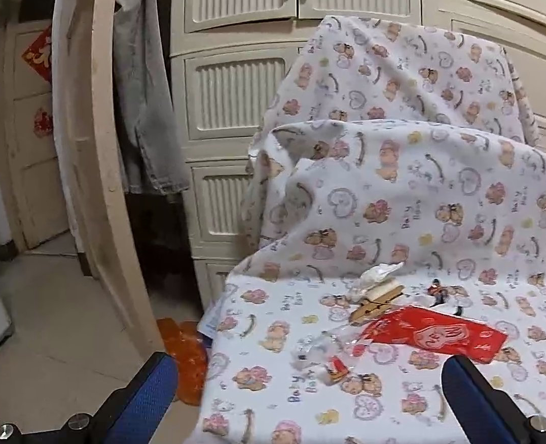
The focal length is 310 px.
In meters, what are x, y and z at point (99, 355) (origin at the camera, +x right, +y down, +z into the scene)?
(-0.578, 0.404, 0.831)

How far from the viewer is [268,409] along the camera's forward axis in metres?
0.22

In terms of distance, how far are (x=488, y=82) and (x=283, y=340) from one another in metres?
0.58

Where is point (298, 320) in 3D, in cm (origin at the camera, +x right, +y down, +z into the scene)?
(2.8, 10.8, 33.1)

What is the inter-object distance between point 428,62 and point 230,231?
22.42 inches

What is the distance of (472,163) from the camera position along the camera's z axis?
1.061 ft

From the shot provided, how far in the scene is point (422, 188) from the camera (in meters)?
0.34

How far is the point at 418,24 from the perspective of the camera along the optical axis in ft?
1.58

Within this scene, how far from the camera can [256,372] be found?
0.26 m

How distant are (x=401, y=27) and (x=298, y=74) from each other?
225 millimetres

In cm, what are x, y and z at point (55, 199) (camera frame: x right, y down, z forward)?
(-146.4, -20.2, 171.4)

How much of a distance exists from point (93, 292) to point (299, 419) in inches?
50.07

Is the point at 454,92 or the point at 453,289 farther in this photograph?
the point at 454,92

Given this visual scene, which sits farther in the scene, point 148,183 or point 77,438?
point 148,183

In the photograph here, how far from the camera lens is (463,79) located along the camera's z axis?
46.6 centimetres

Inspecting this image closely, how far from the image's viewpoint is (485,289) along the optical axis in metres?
0.35

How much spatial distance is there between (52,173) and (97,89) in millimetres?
1689

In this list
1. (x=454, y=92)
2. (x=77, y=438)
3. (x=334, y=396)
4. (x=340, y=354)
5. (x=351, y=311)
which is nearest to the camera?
(x=77, y=438)

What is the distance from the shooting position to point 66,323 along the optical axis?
98.4cm

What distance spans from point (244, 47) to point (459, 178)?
0.48m

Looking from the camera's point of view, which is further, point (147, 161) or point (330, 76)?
point (147, 161)

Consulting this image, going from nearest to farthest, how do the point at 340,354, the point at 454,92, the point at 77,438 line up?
1. the point at 77,438
2. the point at 340,354
3. the point at 454,92

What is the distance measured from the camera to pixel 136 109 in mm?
604
